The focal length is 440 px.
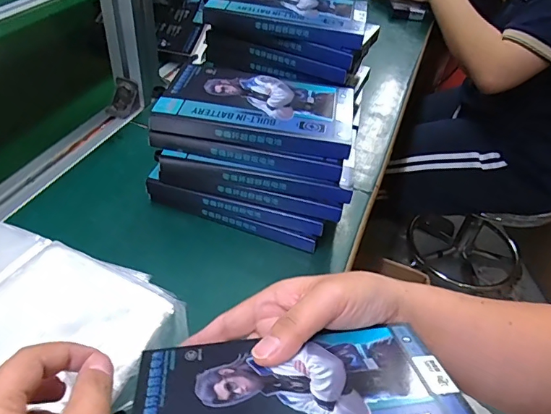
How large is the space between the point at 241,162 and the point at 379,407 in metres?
0.219

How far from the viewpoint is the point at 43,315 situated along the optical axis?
31.2 cm

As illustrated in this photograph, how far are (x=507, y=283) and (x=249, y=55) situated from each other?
111.3cm

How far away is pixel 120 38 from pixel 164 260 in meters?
0.280

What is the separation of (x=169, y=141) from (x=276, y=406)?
238 millimetres

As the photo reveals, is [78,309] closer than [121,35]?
Yes

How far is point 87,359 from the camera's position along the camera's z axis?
245mm

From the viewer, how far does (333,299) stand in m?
0.264

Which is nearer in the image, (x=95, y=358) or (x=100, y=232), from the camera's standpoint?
(x=95, y=358)

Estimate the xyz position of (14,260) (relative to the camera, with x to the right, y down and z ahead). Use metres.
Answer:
(-0.202, 0.042, 0.343)

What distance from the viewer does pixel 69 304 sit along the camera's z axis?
32.2 centimetres

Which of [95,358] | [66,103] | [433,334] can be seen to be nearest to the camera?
[95,358]

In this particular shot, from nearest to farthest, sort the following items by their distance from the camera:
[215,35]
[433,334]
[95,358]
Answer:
[95,358] < [433,334] < [215,35]

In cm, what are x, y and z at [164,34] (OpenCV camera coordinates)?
(-16.4, -25.5, 65.7)

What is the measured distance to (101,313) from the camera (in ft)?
1.062

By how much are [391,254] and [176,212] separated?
1129 millimetres

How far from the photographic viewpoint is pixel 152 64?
0.535 m

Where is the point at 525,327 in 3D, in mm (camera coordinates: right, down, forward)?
(167, 80, 296)

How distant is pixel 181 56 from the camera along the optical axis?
25.56 inches

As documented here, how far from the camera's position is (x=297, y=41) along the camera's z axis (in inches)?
17.88

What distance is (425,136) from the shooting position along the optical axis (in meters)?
1.024

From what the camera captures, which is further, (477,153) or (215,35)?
(477,153)

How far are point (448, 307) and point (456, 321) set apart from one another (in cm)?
1.0
